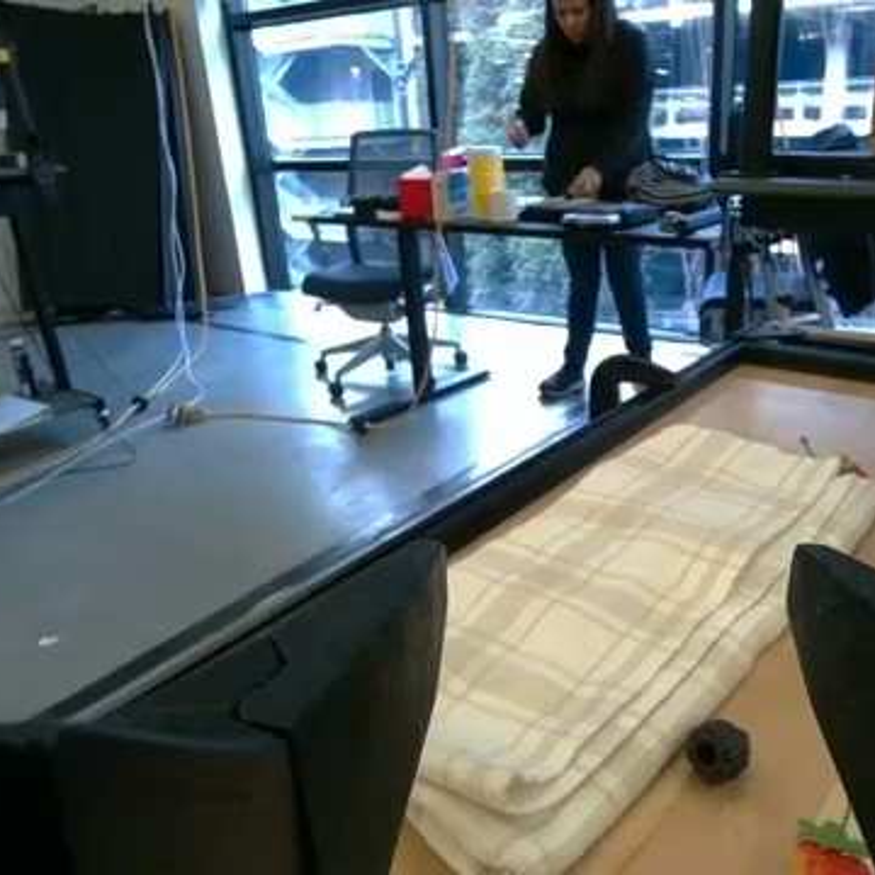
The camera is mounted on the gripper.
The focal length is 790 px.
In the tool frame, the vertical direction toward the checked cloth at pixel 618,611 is down.
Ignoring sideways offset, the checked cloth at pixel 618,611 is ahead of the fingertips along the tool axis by 21 cm.
